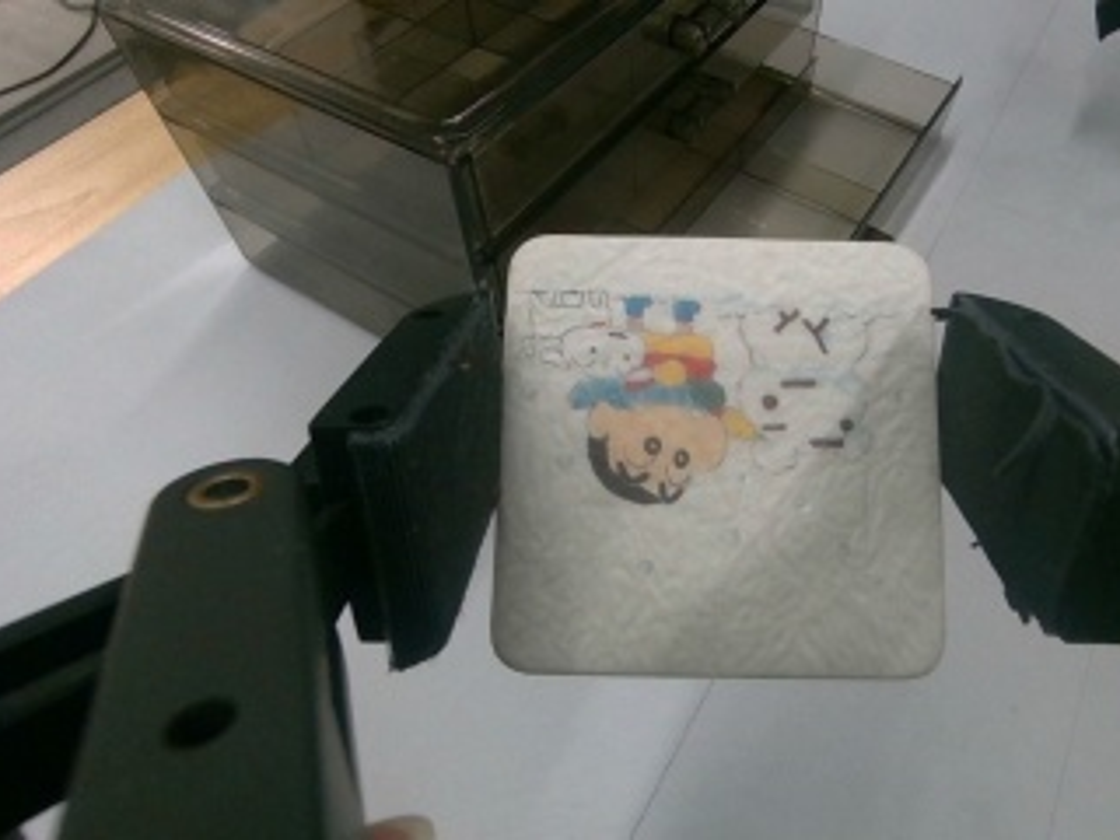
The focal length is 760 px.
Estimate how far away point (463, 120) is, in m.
0.18
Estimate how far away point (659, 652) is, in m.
0.09
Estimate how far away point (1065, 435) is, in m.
0.07
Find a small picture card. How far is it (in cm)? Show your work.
Position in the image: (722, 498)
Edges: (718, 672), (724, 238)
Size in pixels = √((724 − 718)² + (672 − 238)²) = 434 px
Physical size ≈ 5.0 cm
Depth = focal length × physical size / size in pixels = 760 × 5.0 / 434 = 8.8 cm
